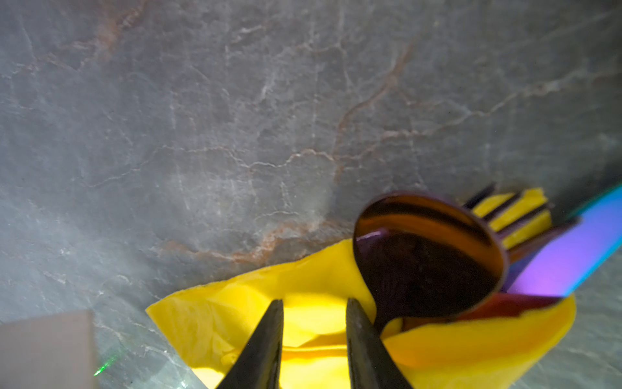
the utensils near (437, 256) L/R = Right
